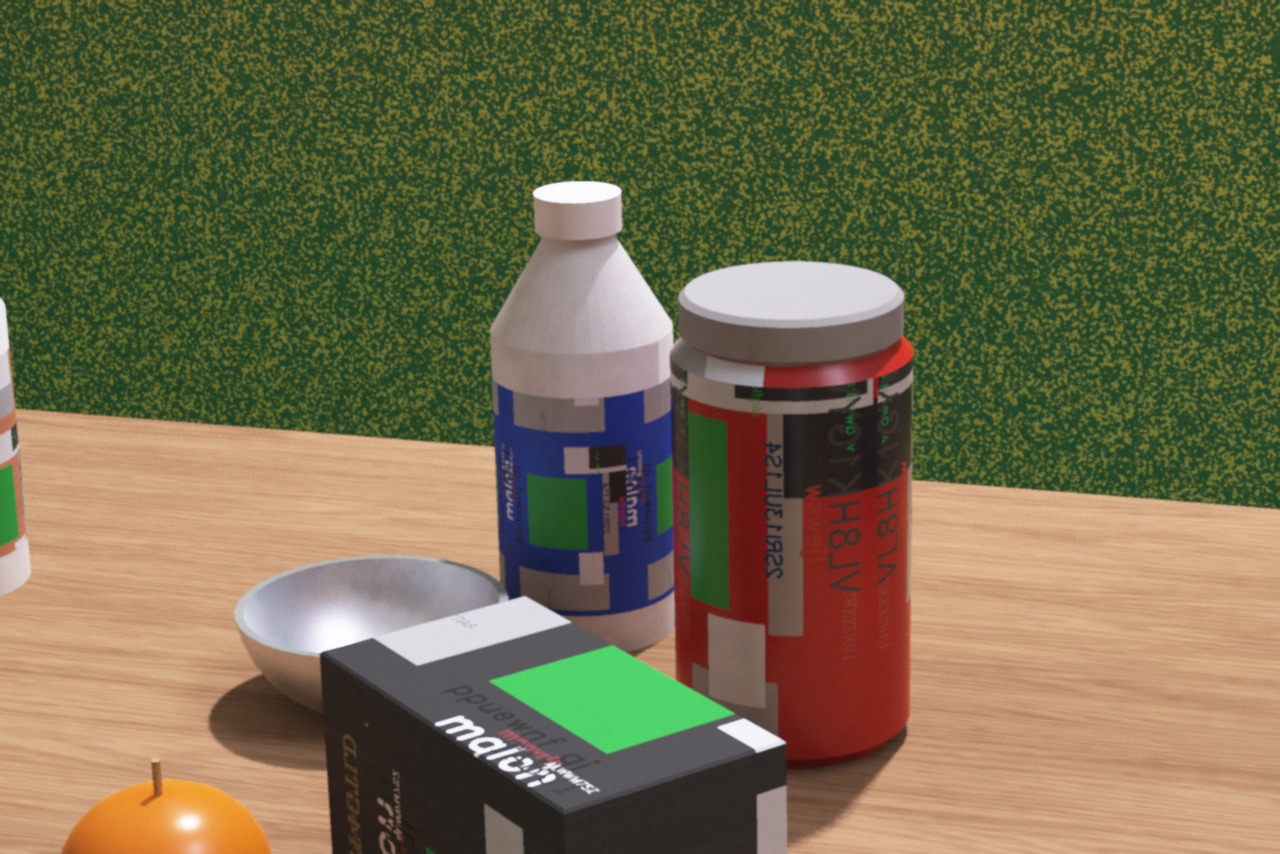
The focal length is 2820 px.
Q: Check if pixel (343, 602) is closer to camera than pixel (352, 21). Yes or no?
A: Yes
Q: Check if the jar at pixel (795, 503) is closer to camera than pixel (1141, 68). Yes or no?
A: Yes
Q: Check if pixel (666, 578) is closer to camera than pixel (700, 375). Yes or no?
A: No
